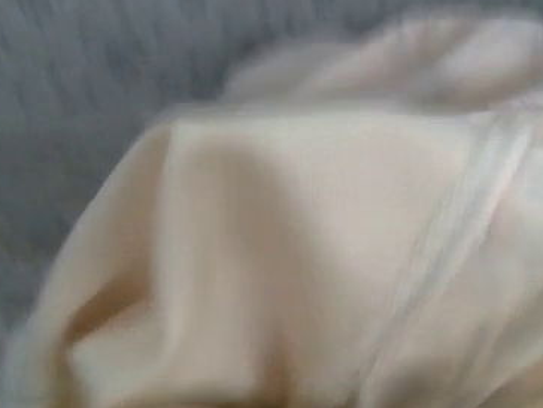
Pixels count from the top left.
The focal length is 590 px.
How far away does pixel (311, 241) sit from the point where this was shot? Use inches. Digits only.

3.3

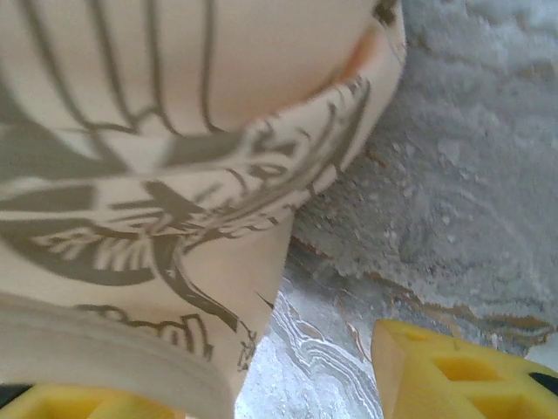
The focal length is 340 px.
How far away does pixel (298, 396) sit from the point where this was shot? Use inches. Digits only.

6.2

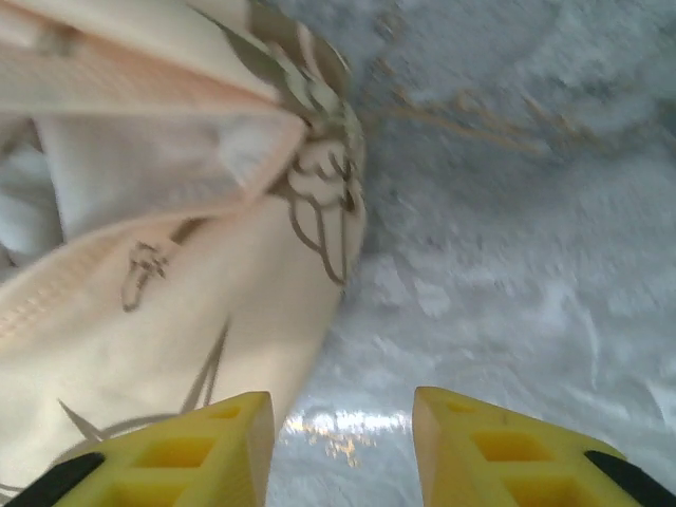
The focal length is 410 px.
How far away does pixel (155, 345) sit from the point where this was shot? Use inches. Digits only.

4.6

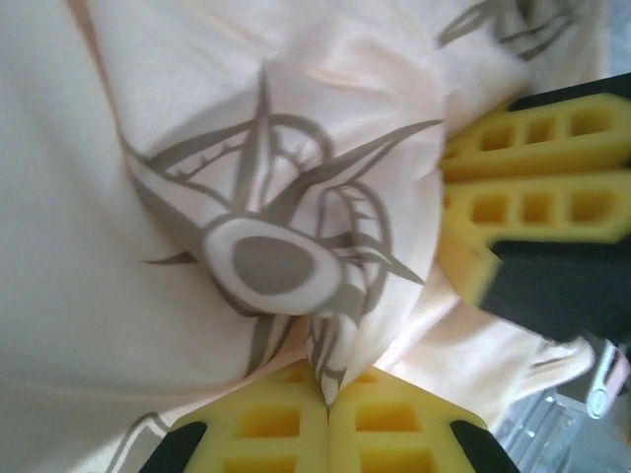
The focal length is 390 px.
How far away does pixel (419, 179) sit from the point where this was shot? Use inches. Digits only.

3.8

